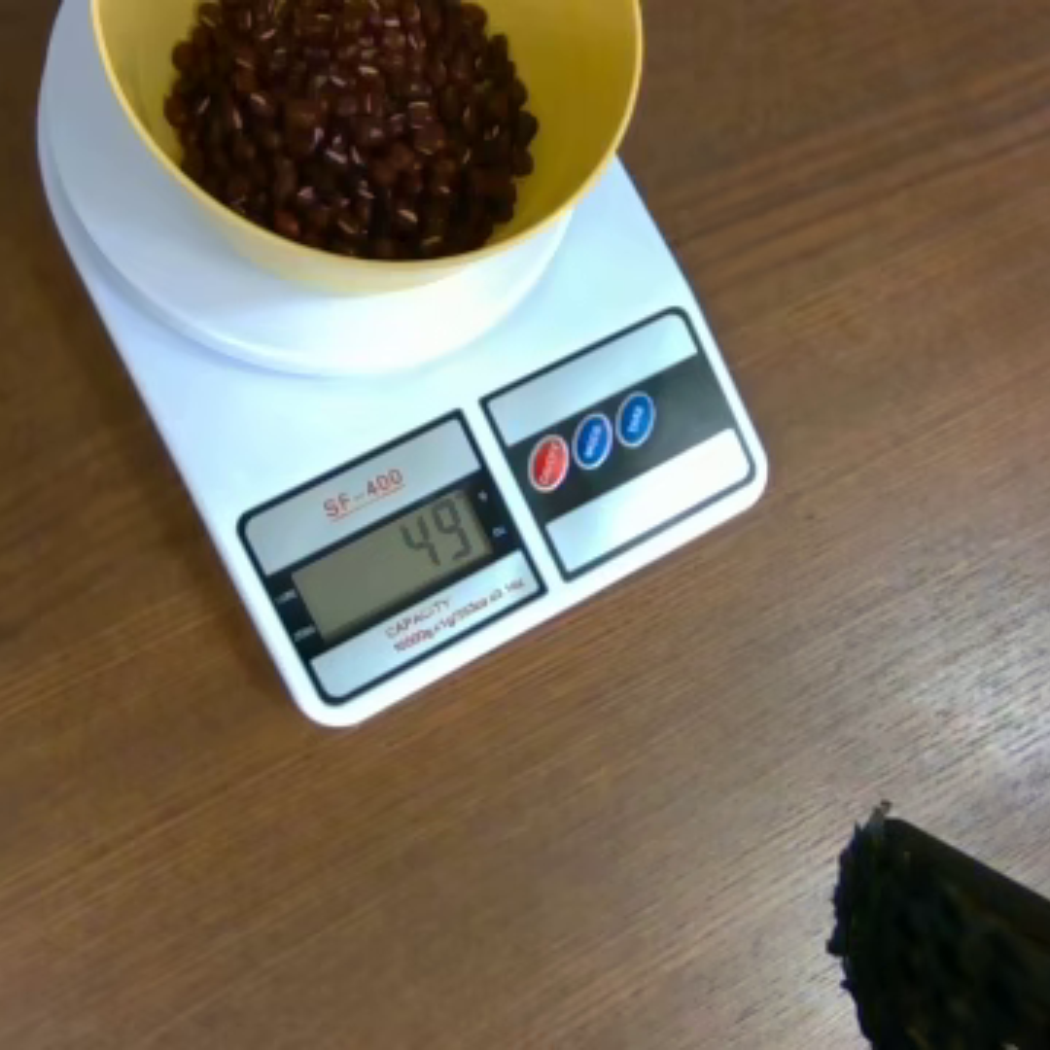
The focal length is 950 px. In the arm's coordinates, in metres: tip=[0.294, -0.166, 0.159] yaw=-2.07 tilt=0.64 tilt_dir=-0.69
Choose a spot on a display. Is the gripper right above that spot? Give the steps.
Display: pixel (377, 570)
Where the gripper would land: (325, 755)
Error right in the image ≈ 0.012 m
Error up in the image ≈ 0.049 m
Image right, in the arm's axes = (cos(yaw), sin(yaw)) = (cos(-2.07), sin(-2.07)) = (-0.479, -0.878)
Image up, in the arm's axes = (-sin(yaw), cos(yaw)) = (0.878, -0.479)
Move = error right × image right + error up × image up = 0.012 × (-0.479, -0.878) + 0.049 × (0.878, -0.479) = (0.037, -0.034) m
New position = tip + move = (0.294, -0.166) + (0.037, -0.034) = (0.331, -0.200) m
Length of the move = √(0.037² + (-0.034)²) = 0.050 m
Lined up (within 0.02 m)? 0.050 ≥ 0.02, so no
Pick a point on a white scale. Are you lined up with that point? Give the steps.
White scale: pixel (462, 441)
Where the gripper would land: (325, 755)
Error right in the image ≈ 0.034 m
Error up in the image ≈ 0.084 m
Image right, in the arm's axes = (cos(yaw), sin(yaw)) = (cos(-2.07), sin(-2.07)) = (-0.479, -0.878)
Image up, in the arm's axes = (-sin(yaw), cos(yaw)) = (0.878, -0.479)
Move = error right × image right + error up × image up = 0.034 × (-0.479, -0.878) + 0.084 × (0.878, -0.479) = (0.057, -0.070) m
New position = tip + move = (0.294, -0.166) + (0.057, -0.070) = (0.351, -0.236) m
Length of the move = √(0.057² + (-0.070)²) = 0.090 m
Lined up (within 0.02 m)? 0.090 ≥ 0.02, so no
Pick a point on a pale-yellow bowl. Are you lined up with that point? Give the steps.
Pale-yellow bowl: pixel (578, 115)
Where the gripper would land: (325, 755)
Error right in the image ≈ 0.054 m
Error up in the image ≈ 0.155 m
Image right, in the arm's axes = (cos(yaw), sin(yaw)) = (cos(-2.07), sin(-2.07)) = (-0.479, -0.878)
Image up, in the arm's axes = (-sin(yaw), cos(yaw)) = (0.878, -0.479)
Move = error right × image right + error up × image up = 0.054 × (-0.479, -0.878) + 0.155 × (0.878, -0.479) = (0.110, -0.122) m
New position = tip + move = (0.294, -0.166) + (0.110, -0.122) = (0.404, -0.288) m
Length of the move = √(0.110² + (-0.122)²) = 0.164 m
Lined up (within 0.02 m)? 0.164 ≥ 0.02, so no
